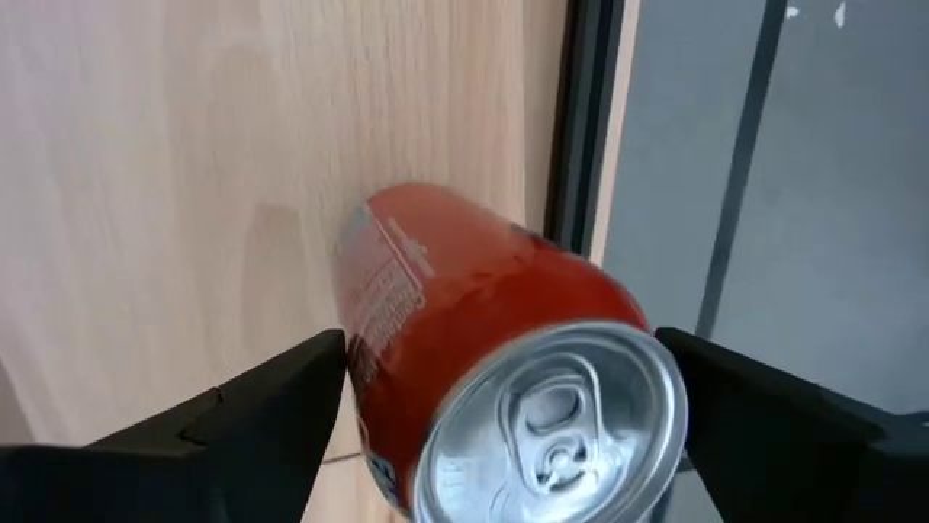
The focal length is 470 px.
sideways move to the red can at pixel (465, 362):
10 mm to the left
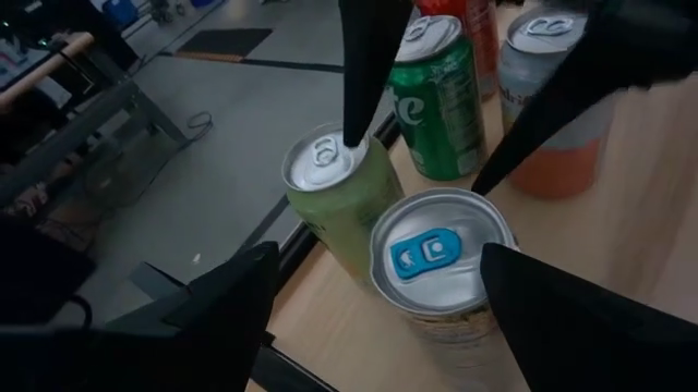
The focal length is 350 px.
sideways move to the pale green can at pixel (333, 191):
20 mm to the left
